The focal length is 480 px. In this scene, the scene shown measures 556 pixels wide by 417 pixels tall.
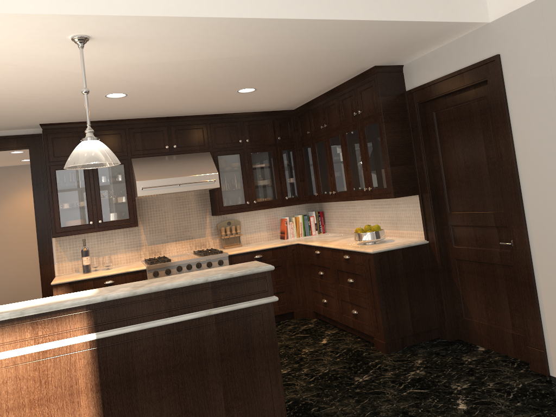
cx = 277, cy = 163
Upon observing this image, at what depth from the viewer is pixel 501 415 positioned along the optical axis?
2935 millimetres

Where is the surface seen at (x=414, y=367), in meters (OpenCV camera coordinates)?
(1.09, 1.64, 3.84)

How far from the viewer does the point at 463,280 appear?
14.0ft

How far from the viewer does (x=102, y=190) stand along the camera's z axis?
17.8ft

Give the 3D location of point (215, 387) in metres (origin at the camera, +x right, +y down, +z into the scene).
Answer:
(-0.35, 1.26, 2.70)

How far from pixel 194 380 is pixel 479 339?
104 inches

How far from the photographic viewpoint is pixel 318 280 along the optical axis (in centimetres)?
543

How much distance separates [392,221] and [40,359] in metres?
3.56

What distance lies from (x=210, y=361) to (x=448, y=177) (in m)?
2.69

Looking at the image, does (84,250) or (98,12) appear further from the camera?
(84,250)

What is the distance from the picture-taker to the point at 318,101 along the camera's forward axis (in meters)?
5.68

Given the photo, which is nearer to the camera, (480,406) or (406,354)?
(480,406)

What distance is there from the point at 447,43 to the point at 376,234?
1877 millimetres

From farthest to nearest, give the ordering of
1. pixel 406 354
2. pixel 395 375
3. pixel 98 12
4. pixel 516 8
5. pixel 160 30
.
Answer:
pixel 406 354 > pixel 395 375 > pixel 516 8 > pixel 160 30 > pixel 98 12

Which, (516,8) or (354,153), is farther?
(354,153)

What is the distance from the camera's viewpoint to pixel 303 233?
20.8ft

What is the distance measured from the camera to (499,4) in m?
3.51

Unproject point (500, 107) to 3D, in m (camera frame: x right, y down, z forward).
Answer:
(1.66, -0.41, 3.57)

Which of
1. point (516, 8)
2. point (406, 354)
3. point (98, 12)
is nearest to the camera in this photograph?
point (98, 12)

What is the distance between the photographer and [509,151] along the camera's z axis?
351 centimetres

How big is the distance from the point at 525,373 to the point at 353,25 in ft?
9.15

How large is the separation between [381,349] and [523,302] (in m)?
1.32

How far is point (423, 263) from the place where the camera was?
447 centimetres
